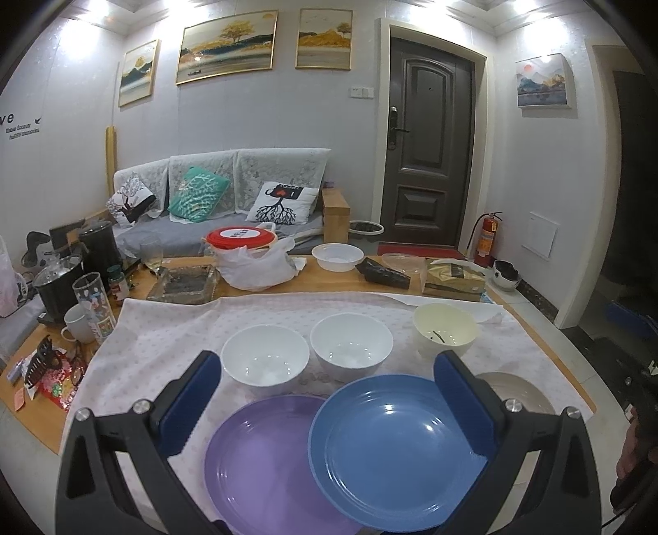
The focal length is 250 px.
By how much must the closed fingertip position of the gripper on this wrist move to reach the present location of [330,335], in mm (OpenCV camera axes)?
(5, 54, 257)

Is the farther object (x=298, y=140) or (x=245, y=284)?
(x=298, y=140)

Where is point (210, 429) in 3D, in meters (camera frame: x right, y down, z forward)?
(-0.149, 0.192, 0.253)

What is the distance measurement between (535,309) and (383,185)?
1.581 m

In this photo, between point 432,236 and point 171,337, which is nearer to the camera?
point 171,337

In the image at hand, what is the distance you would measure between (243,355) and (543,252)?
195.4cm

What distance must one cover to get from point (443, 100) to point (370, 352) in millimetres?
2326

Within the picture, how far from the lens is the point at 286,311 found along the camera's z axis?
0.502 metres

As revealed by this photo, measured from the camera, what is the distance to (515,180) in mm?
1520

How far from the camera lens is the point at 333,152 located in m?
1.679

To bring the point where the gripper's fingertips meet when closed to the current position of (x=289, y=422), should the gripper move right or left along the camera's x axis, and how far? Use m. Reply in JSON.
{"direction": "left", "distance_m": 0.048}

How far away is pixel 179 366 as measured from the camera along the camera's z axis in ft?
1.110

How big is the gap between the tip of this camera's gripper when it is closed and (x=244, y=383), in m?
0.189

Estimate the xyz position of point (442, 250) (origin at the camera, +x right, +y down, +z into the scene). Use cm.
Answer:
(108.1, -26.1, 219.4)

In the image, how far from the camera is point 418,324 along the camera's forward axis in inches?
16.33

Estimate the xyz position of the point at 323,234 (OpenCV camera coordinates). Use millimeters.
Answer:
(-22, -220, 1266)

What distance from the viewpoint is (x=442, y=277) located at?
553 mm

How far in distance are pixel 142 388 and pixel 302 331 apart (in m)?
0.299

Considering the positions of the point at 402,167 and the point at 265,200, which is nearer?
the point at 265,200

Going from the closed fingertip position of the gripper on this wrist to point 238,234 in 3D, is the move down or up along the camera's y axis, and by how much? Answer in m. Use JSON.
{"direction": "up", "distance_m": 0.142}

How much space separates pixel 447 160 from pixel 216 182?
6.358 ft

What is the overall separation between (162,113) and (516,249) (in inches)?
120.92

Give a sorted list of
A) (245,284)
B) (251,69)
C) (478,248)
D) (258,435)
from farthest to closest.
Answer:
(478,248) > (251,69) > (245,284) > (258,435)

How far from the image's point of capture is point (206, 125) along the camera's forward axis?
148.6 cm

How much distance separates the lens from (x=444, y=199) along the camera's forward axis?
208.9 centimetres

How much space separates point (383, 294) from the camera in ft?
1.774

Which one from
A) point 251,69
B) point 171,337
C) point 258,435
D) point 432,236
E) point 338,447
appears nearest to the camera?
point 338,447
